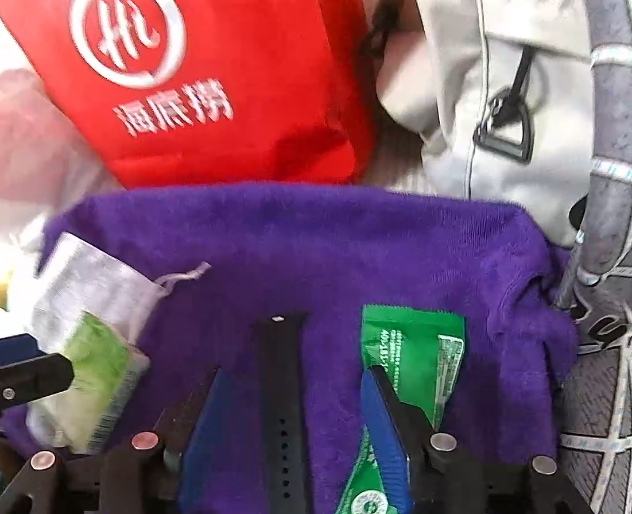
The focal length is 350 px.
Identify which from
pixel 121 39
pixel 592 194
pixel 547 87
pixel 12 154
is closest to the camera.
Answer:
pixel 592 194

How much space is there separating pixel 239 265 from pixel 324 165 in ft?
0.277

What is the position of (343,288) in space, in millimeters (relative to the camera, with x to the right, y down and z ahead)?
(16, 17, 199)

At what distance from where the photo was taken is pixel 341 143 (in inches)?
8.29

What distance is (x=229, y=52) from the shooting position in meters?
0.164

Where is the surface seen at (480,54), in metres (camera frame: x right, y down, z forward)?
(0.087, -0.107, 0.149)

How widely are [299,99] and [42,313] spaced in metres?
0.229

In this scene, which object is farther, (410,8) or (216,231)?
(216,231)

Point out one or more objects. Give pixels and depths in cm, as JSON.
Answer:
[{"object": "grey backpack", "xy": [487, 65], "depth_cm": 14.9}, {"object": "green sachet", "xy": [407, 352], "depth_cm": 16.4}, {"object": "black watch strap", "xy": [283, 439], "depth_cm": 15.5}]

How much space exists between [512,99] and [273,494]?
0.747 ft

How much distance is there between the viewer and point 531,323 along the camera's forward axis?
0.130 m

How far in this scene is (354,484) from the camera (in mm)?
135

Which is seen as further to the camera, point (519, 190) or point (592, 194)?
point (519, 190)

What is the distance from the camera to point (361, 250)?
0.677 feet

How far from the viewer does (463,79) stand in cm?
16.5

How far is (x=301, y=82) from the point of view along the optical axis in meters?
0.175

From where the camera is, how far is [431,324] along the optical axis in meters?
0.171

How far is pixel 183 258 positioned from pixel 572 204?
0.248 metres
